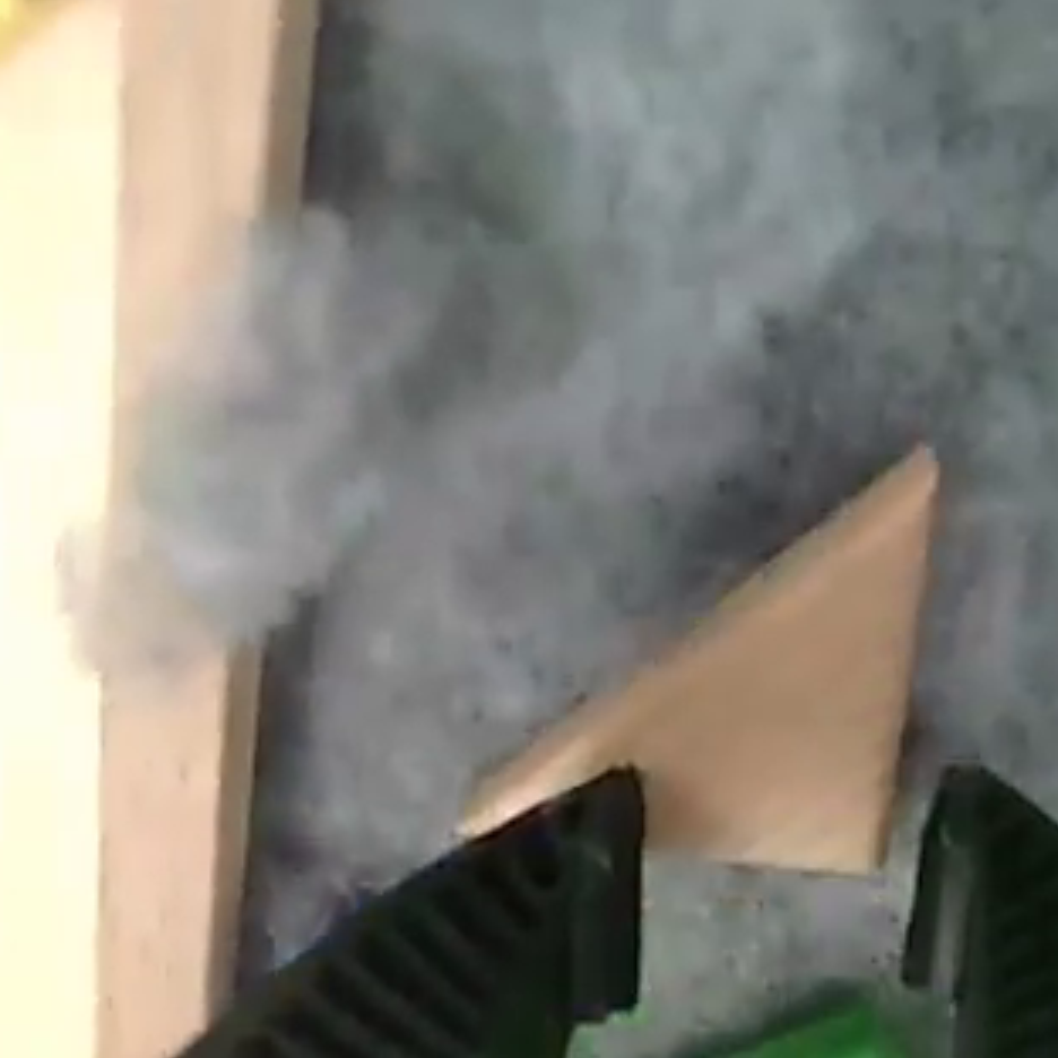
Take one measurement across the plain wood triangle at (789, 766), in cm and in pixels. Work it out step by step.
Physical size ≈ 2.4 cm
Edge pixels: (688, 634), (872, 873)
Size in the image = √((872 - 688)² + (873 - 634)²) = 302 px
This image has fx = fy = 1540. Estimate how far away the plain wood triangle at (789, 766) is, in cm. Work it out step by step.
Depth = focal length · physical size / size in the image = 1540 · 2.4 / 302 = 12.2 cm
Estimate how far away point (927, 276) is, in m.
0.108
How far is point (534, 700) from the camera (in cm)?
12.3
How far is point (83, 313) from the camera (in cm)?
10.7
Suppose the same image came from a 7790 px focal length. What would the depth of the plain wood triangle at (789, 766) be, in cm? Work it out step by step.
Depth = focal length · physical size / size in the image = 7790 · 2.4 / 302 = 61.9 cm
